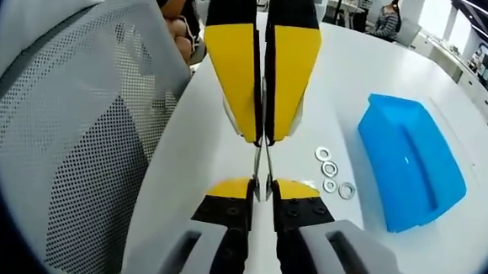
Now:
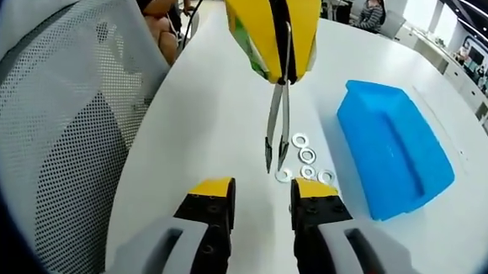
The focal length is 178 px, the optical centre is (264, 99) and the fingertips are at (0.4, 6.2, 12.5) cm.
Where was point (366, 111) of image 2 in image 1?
[386, 124]
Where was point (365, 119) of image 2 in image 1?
[385, 133]
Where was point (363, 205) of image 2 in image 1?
[381, 218]
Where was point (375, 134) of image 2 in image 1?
[396, 150]
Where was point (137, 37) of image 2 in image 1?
[159, 41]
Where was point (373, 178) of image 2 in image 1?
[391, 192]
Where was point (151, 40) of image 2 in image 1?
[173, 46]
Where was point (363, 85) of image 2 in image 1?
[384, 98]
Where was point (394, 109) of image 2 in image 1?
[412, 122]
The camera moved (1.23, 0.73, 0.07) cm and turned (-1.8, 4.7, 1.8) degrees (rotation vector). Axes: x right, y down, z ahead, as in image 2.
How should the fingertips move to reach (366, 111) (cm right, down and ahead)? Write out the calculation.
In image 1: (386, 124)
Lens distortion: too large to triangulate
Estimated depth ≈ 16.4 cm
Right of the camera ≈ 10.7 cm
Down from the camera ≈ 1.3 cm
From the fingertips = (right, down, depth) - fingertips = (10.7, 1.3, 16.4) - (0.4, 6.2, 12.5) = (10.3, -4.9, 3.9) cm
Is that point where the fingertips would close? no
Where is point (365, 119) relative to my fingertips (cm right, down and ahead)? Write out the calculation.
In image 1: (385, 133)
Lens distortion: too large to triangulate
Estimated depth ≈ 16.5 cm
Right of the camera ≈ 10.7 cm
Down from the camera ≈ 2.2 cm
From the fingertips = (right, down, depth) - fingertips = (10.7, 2.2, 16.5) - (0.4, 6.2, 12.5) = (10.3, -4.0, 4.0) cm
Is that point where the fingertips would close? no
